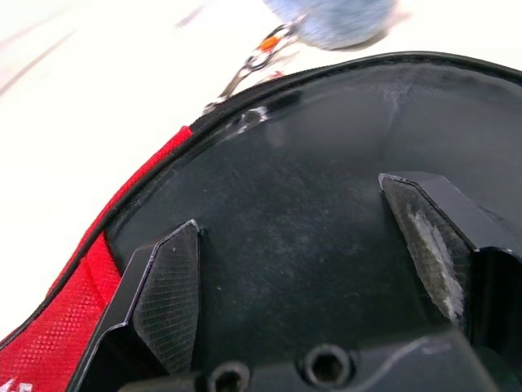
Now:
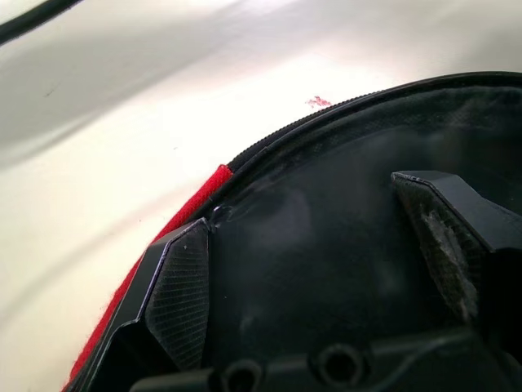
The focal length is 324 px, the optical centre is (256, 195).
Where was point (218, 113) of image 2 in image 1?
[194, 87]
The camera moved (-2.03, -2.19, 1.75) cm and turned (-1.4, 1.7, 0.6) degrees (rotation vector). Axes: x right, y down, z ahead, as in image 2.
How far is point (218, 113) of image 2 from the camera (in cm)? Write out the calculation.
Same point in image 1: (194, 87)
Lens distortion: small
Corrected for the turn = (194, 87) rotated by (1.4, -1.7, -0.6) degrees = (182, 78)
Parallax in x = 182 - 218 = -36 px
Pixels from centre = 182 - 256 = -74 px
Depth = (focal length · move right - pixels from centre · move ahead) / parallax = (324 · (-2.03) - (-74) · 1.75) / (-36) = (-657.72 - (-129.5)) / (-36) = -528.22 / (-36) = 14.7 cm
